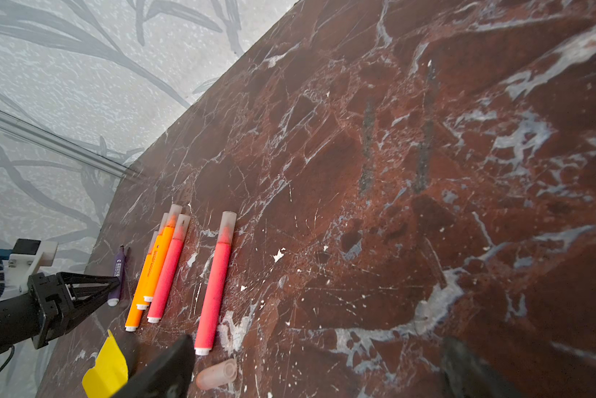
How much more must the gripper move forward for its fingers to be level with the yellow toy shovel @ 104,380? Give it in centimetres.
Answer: 12.9 cm
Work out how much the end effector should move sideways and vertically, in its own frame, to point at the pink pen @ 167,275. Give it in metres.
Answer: Left 0.188 m; down 0.133 m
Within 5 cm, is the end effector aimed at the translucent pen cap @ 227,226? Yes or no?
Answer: No
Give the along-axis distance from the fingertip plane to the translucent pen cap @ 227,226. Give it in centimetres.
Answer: 17.2 cm
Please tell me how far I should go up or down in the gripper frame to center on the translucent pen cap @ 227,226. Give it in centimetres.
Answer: Down 5.3 cm
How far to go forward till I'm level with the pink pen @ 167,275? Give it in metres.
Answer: 0.188 m
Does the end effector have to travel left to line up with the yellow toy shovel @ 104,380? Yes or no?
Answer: Yes
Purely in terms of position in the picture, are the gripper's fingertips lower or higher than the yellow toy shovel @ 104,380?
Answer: Higher
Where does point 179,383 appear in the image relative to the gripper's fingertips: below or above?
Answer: Below
